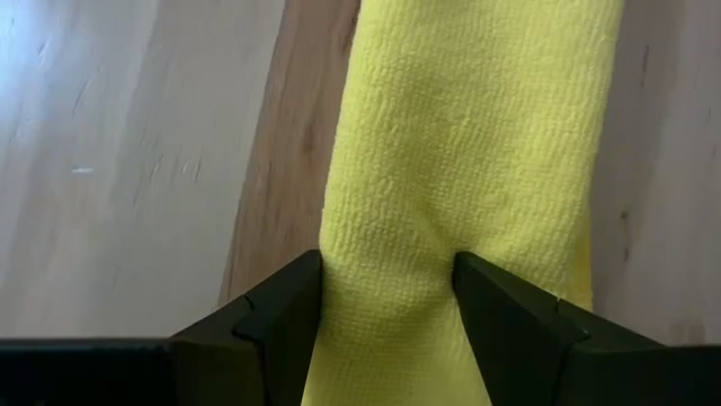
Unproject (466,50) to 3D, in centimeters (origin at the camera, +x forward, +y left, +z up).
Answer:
(10.3, -2.9, 4.4)

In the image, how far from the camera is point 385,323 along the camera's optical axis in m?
0.099

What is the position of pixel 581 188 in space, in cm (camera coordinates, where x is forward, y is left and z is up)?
(9.7, -5.9, 0.5)

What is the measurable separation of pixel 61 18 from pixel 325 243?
0.111 metres

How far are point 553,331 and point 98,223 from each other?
0.125 meters

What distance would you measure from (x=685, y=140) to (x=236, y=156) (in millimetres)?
131

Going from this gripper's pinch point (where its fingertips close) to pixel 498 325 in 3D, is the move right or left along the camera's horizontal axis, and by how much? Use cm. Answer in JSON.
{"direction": "right", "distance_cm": 2.0}

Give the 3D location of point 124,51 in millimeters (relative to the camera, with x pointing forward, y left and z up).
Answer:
(113, 75, 49)

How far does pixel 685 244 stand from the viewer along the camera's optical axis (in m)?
0.102

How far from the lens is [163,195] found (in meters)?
0.110

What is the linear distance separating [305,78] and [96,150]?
2.70 inches

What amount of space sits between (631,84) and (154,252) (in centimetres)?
14.9

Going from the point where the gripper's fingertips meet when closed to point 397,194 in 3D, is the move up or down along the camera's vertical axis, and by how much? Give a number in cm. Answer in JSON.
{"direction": "up", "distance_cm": 2.2}

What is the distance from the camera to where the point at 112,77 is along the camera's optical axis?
0.369ft

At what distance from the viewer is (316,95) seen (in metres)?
0.110

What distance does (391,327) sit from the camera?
3.92 inches

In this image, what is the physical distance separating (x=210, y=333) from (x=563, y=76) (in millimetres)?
106

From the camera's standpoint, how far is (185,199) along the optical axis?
0.110 metres

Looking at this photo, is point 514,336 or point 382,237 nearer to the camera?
point 514,336

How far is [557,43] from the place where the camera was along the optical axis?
101 mm

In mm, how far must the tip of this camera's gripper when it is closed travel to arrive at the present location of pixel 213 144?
67

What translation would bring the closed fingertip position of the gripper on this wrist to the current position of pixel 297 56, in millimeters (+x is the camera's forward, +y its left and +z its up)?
(1, 30, 65)

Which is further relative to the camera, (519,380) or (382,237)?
(382,237)

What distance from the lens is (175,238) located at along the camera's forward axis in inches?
4.32

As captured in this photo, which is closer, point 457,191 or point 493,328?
point 493,328
